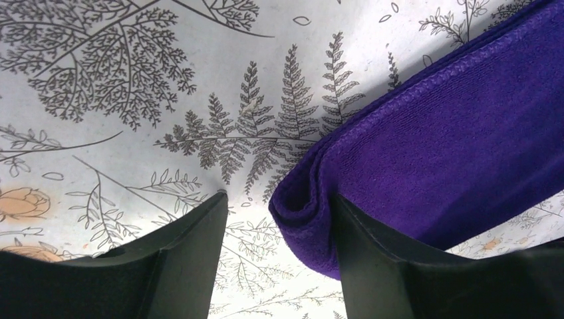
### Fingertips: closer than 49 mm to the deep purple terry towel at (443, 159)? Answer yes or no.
No.

